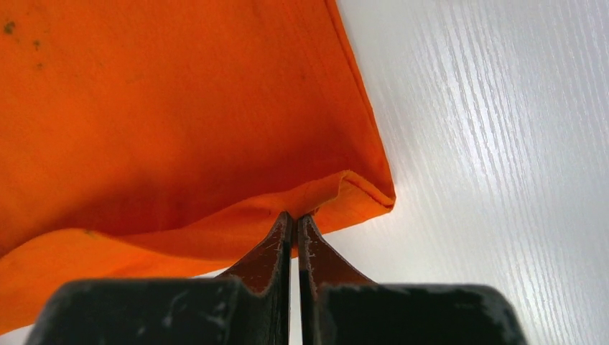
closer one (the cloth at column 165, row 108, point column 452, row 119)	Point column 452, row 119
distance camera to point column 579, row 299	20.1 cm
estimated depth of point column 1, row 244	30.1 cm
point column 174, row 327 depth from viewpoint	3.1 cm
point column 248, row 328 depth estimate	3.8 cm
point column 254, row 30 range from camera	18.1 cm
